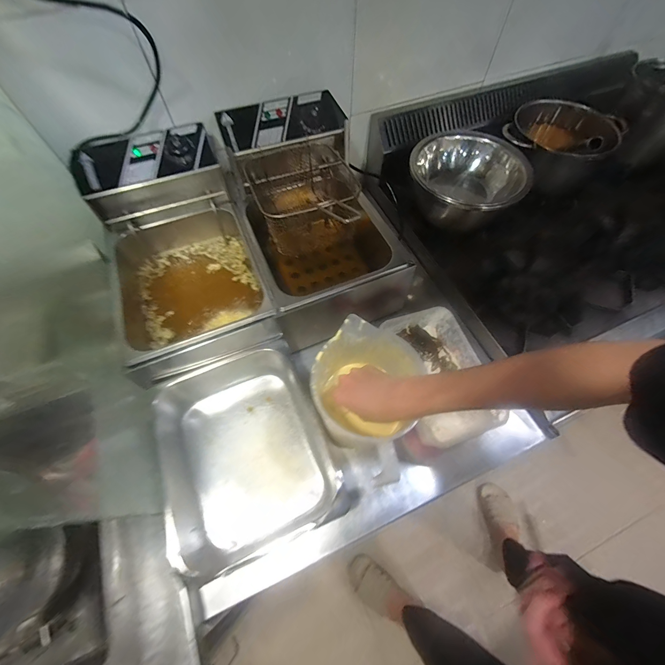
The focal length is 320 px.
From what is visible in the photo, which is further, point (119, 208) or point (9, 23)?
point (119, 208)

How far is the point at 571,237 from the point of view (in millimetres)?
791

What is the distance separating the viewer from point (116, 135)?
60.6 centimetres

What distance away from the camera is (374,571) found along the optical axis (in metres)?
1.125

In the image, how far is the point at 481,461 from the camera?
23.62 inches

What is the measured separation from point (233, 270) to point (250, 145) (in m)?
0.256

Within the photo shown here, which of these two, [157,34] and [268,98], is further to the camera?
[268,98]

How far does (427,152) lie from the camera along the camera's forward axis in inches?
30.30

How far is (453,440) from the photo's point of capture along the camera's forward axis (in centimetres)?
59.3

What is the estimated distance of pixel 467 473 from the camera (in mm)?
595

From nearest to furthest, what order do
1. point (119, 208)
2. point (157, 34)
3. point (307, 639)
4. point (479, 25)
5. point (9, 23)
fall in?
point (9, 23) < point (157, 34) < point (119, 208) < point (479, 25) < point (307, 639)

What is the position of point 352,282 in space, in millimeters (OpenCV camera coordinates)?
(36, -93, 590)

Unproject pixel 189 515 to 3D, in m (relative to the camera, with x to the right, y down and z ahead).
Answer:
(-0.235, 0.302, 0.523)

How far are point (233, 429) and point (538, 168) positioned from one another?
0.981 metres

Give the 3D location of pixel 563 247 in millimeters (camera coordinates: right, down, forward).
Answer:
(566, -208, 777)

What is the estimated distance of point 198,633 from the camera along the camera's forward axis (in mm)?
454

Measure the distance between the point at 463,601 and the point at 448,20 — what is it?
1685mm

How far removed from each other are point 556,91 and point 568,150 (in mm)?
271

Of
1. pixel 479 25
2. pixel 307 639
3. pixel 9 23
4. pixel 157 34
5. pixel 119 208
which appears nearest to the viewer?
pixel 9 23

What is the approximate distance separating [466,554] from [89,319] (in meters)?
1.403

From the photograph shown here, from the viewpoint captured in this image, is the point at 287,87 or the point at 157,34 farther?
the point at 287,87

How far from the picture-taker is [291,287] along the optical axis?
71.3cm

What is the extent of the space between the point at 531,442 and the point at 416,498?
0.257m
